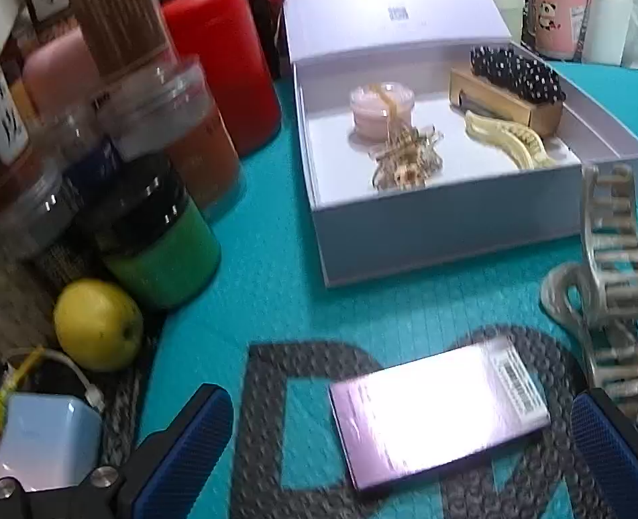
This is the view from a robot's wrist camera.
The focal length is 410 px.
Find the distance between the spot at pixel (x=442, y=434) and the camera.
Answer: Roughly 15.5 cm from the viewpoint.
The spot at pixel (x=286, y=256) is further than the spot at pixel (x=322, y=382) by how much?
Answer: by 6.4 cm
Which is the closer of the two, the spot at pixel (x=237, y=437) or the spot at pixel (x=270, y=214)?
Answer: It looks like the spot at pixel (x=237, y=437) is nearer.
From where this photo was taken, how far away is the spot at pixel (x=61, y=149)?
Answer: I'd estimate 23.5 cm.
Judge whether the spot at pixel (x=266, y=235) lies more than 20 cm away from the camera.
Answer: yes
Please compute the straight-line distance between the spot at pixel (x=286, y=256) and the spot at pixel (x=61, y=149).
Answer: I'd say 17.7 cm.
